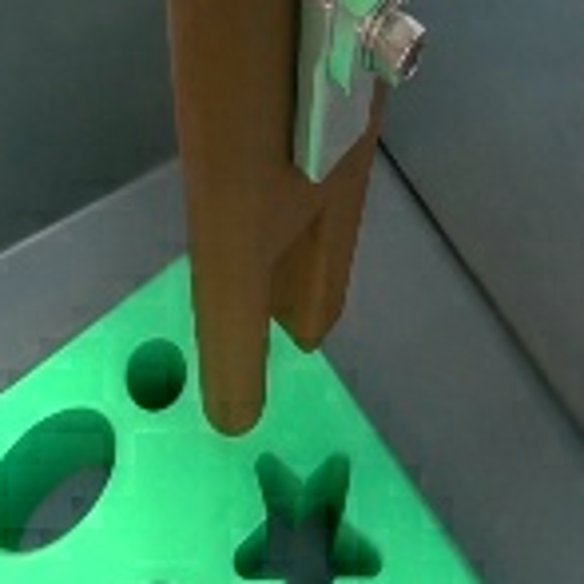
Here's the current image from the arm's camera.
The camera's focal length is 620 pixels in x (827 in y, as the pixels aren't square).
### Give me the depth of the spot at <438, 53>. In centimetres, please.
37.3

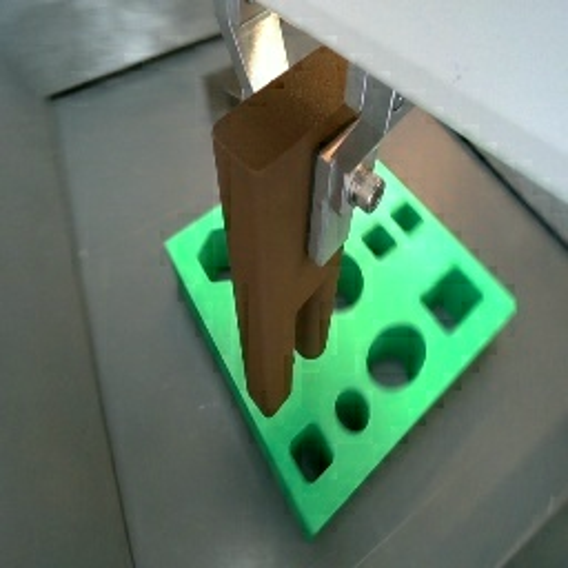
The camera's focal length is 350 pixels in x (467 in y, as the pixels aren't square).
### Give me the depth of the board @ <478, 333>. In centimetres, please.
28.8

